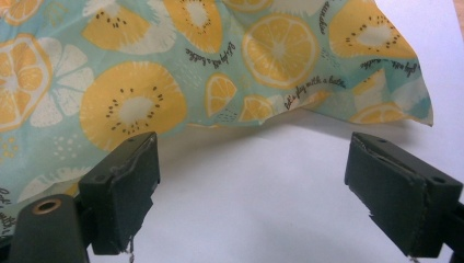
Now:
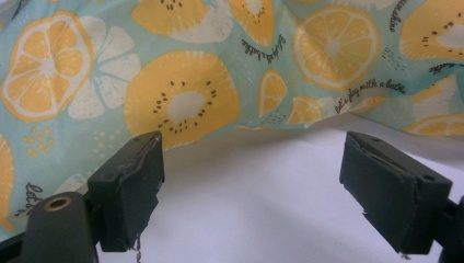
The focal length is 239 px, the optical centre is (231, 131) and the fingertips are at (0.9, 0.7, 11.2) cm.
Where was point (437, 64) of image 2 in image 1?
[366, 60]
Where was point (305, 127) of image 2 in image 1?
[260, 124]
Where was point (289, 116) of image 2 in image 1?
[240, 114]
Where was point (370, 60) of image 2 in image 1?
[312, 60]
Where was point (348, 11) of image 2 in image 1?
[287, 18]
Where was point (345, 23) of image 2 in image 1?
[286, 28]
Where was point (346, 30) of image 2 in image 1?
[288, 34]
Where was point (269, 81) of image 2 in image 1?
[216, 84]
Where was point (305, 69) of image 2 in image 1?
[255, 71]
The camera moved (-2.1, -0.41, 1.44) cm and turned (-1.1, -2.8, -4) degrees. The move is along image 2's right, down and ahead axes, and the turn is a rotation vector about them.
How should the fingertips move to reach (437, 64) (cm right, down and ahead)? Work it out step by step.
Match in image 1: (366, 60)
Lens distortion: small
Corrected for the turn = (366, 60) rotated by (1.1, 2.8, 4) degrees = (388, 63)
Disparity in x = 388 − 437 = -49 px
Pixels from centre = 388 − 231 = 157 px
Depth = (focal length × move right − pixels from centre × move ahead) / disparity = (239 × (-2.1) − 157 × 1.44) / (-49) = (-501.9 − 226.08) / (-49) = -727.98 / (-49) = 14.9 cm
Right of the camera ≈ 13.0 cm
Down from the camera ≈ -4.2 cm
From the fingertips = (right, down, depth) − fingertips = (13.0, -4.2, 14.9) − (0.9, 0.7, 11.2) = (12.1, -4.9, 3.7) cm
Is that point where the fingertips would close? no
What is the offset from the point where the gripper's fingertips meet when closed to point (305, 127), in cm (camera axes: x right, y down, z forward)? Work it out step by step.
Match in image 1: (260, 124)
Lens distortion: small
Corrected for the turn = (260, 124) rotated by (1.1, 2.8, 4) degrees = (273, 122)
Disparity in x = 273 − 305 = -32 px
Pixels from centre = 273 − 231 = 42 px
Depth = (focal length × move right − pixels from centre × move ahead) / disparity = (239 × (-2.1) − 42 × 1.44) / (-32) = (-501.9 − 60.48) / (-32) = -562.38 / (-32) = 17.6 cm
Right of the camera = (x − centre x) × depth / focal length = (305 − 231) × 17.6 / 239 = 5.4 cm
Down from the camera = (y − centre y) × depth / focal length = (127 − 131) × 17.6 / 239 = -0.3 cm
From the fingertips = (right, down, depth) − fingertips = (5.4, -0.3, 17.6) − (0.9, 0.7, 11.2) = (4.5, -1.0, 6.4) cm
Is that point where the fingertips would close? no
